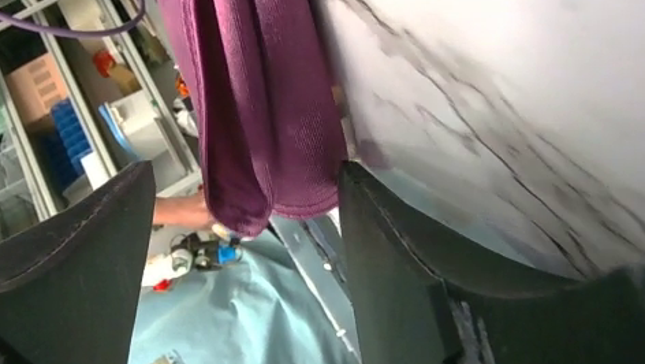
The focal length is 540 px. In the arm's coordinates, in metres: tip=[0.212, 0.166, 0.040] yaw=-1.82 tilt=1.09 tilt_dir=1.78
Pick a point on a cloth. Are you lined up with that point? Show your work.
Cloth: pixel (276, 164)
Going straight down, the gripper lands at: (244, 173)
Offset right in the picture ~ 0.004 m
Offset up in the picture ~ 0.009 m
Picture right, in the arm's axes = (cos(yaw), sin(yaw)) = (cos(-1.82), sin(-1.82)) = (-0.247, -0.969)
Picture up, in the arm's axes = (-sin(yaw), cos(yaw)) = (0.969, -0.247)
Move = offset right * picture right + offset up * picture up = 0.004 * (-0.247, -0.969) + 0.009 * (0.969, -0.247) = (0.008, -0.006) m
Goal = tip + move = (0.212, 0.166) + (0.008, -0.006) = (0.220, 0.160) m
Distance to move = sqrt(0.008**2 + (-0.006)**2) = 0.010 m
Lined up (within 0.02 m)? 0.010 < 0.02, so yes
